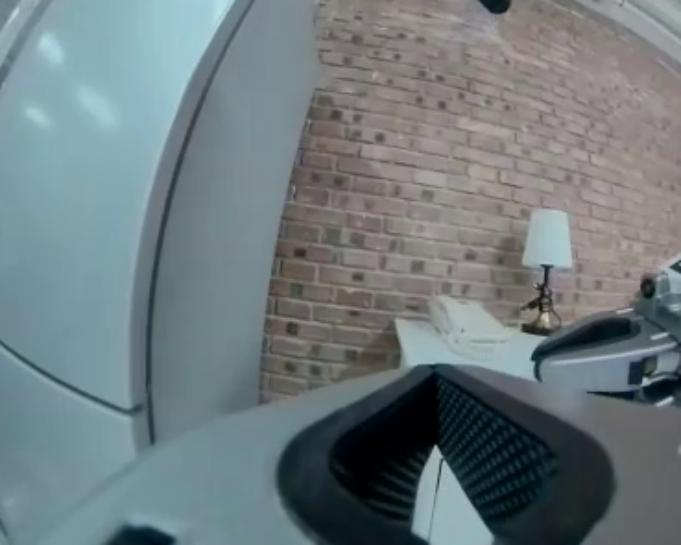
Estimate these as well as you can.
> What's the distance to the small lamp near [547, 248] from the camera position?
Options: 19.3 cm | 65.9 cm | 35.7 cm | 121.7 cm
65.9 cm
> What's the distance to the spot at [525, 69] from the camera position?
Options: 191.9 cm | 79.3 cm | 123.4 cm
79.3 cm
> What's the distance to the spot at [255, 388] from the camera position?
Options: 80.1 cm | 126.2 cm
80.1 cm
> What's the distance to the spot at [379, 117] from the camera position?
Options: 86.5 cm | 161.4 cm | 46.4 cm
86.5 cm
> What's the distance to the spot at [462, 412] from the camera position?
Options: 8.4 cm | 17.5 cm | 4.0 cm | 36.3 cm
8.4 cm
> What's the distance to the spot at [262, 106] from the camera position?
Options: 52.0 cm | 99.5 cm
52.0 cm
